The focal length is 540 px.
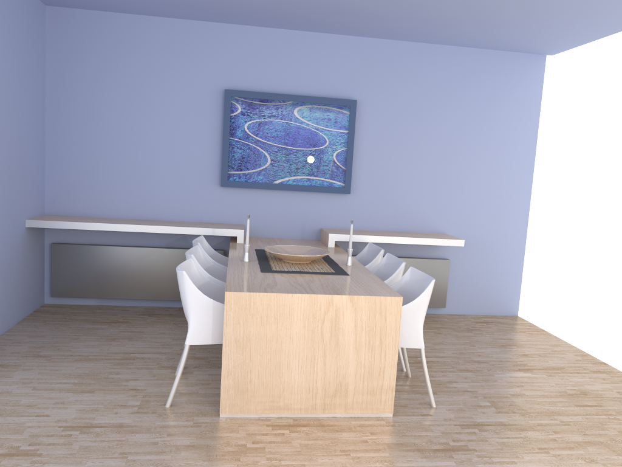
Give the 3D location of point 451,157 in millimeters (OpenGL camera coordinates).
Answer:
(1411, 762, -5428)

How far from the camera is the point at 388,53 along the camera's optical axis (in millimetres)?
5214

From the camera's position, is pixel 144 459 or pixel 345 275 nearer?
pixel 144 459

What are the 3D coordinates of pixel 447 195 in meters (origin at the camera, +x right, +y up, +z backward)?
(1.38, 0.39, -5.47)

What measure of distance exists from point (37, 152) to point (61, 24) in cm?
116

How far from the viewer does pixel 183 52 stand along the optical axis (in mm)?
4965

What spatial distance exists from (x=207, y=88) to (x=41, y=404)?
10.2 ft

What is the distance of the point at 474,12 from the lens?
13.8 ft

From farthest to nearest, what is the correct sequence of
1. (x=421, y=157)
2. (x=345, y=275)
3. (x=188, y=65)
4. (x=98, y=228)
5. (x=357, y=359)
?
(x=421, y=157)
(x=188, y=65)
(x=98, y=228)
(x=345, y=275)
(x=357, y=359)

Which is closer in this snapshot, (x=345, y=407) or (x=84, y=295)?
(x=345, y=407)

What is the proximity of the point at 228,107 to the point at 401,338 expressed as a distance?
2833 mm

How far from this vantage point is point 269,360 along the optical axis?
3.01m

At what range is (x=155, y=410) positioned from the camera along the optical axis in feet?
10.0

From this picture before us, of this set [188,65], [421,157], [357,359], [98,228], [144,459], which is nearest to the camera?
[144,459]

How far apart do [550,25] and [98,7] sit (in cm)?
384

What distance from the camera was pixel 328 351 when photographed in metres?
3.05

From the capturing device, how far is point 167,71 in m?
4.97

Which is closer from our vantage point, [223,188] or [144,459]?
[144,459]

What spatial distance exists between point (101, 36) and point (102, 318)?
8.27ft

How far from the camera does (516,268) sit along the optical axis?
5670 mm

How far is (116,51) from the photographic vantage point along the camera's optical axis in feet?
16.0

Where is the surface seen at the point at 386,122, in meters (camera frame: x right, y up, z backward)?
(0.74, 1.09, -5.30)

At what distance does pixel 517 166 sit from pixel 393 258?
2.18m
